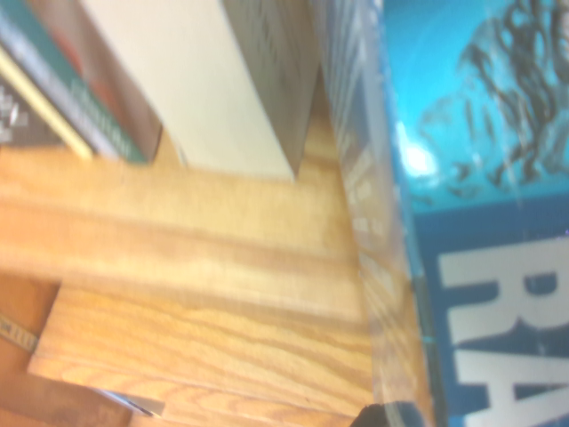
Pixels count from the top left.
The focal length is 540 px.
The spot at pixel (x=300, y=28) sits deeper in the scene than the spot at pixel (x=60, y=51), by 3 cm.
The distance from the camera to the spot at pixel (x=70, y=407) is 60 cm.
Of the spot at pixel (x=323, y=312) and the spot at pixel (x=44, y=22), the one nearer the lens is the spot at pixel (x=44, y=22).
The distance from the spot at pixel (x=300, y=28) to the spot at pixel (x=199, y=88) is 5 cm.
From the viewpoint of this photo, the spot at pixel (x=199, y=88) is 15 cm away.
The 3D distance between the spot at pixel (x=323, y=312) and the spot at pixel (x=70, y=407) comes to 53 cm.
